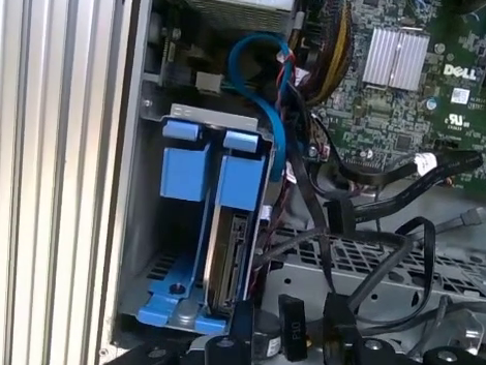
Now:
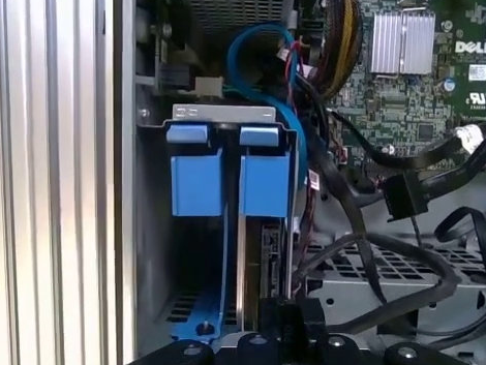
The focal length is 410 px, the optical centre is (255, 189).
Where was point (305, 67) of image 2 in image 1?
[299, 72]
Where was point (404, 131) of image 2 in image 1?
[384, 139]
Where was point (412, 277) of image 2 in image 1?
[362, 271]
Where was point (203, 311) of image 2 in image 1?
[178, 273]
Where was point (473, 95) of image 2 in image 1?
[452, 116]
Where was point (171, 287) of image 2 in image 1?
[154, 249]
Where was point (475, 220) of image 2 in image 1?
[425, 231]
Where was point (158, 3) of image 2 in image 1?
[171, 9]
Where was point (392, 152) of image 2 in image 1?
[370, 156]
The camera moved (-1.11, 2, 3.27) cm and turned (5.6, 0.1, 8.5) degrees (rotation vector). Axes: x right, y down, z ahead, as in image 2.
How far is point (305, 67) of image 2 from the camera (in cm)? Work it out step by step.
In image 1: (299, 72)
Lens distortion: small
Corrected for the turn = (299, 72) rotated by (-5.6, -0.1, -8.5) degrees = (283, 109)
Disparity in y = 109 - 67 = 42 px
Pixels from centre = 109 - 189 = -80 px
Depth = (focal length * move down - pixels from centre * move ahead) / disparity = (410 * 2 - (-80) * 3.27) / 42 = (820 - (-261.6)) / 42 = 1081.6 / 42 = 25.8 cm
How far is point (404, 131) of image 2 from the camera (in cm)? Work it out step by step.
In image 1: (384, 139)
Lens distortion: small
Corrected for the turn = (384, 139) rotated by (-5.6, -0.1, -8.5) degrees = (376, 161)
Disparity in y = 161 - 131 = 30 px
Pixels from centre = 161 - 189 = -28 px
Depth = (focal length * move down - pixels from centre * move ahead) / disparity = (410 * 2 - (-28) * 3.27) / 30 = (820 - (-91.56)) / 30 = 911.56 / 30 = 30.4 cm
